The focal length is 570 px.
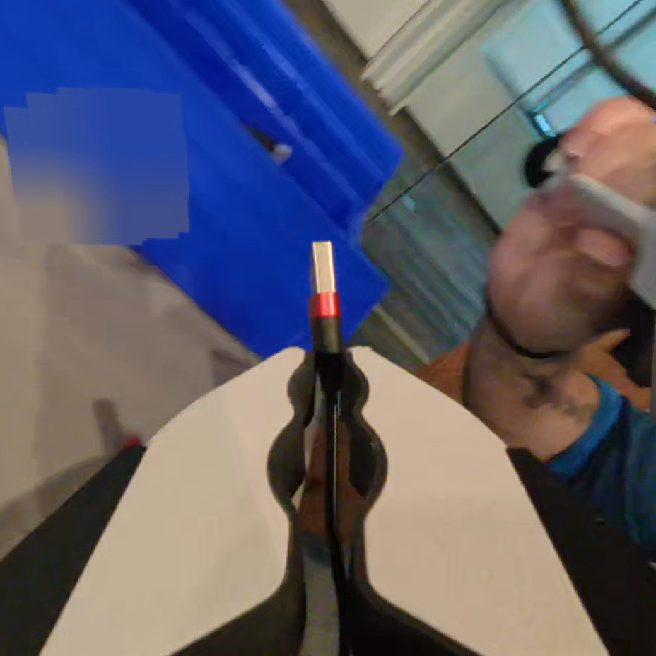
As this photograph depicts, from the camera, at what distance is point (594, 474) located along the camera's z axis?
0.479 meters

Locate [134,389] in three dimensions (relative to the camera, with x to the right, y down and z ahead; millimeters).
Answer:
(-93, 32, 275)

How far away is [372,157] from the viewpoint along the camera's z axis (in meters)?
0.478

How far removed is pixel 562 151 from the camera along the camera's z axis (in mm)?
261

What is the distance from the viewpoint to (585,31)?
17.5 cm

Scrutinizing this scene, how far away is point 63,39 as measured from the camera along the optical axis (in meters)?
0.265

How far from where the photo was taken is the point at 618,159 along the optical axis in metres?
0.235

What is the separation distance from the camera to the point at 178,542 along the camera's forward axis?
7.4 centimetres

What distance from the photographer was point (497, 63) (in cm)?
475.5

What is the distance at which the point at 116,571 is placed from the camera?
0.070m
